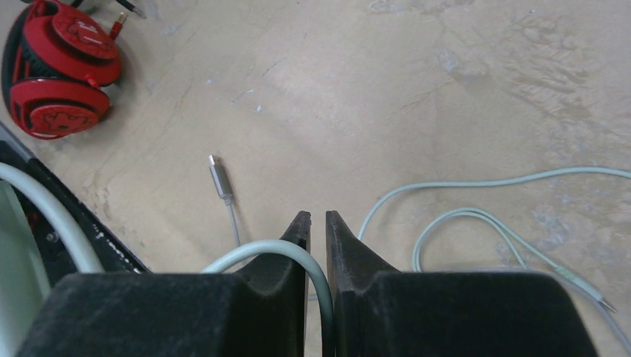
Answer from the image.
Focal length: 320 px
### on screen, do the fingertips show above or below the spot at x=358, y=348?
In the 2D image, the fingertips are above the spot at x=358, y=348.

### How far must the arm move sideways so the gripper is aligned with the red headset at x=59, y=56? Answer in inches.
That's 10.5 in left.

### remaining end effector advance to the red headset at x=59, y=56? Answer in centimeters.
Approx. 22.5 cm.

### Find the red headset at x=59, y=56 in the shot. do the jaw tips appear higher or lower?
The jaw tips are lower in the shot.

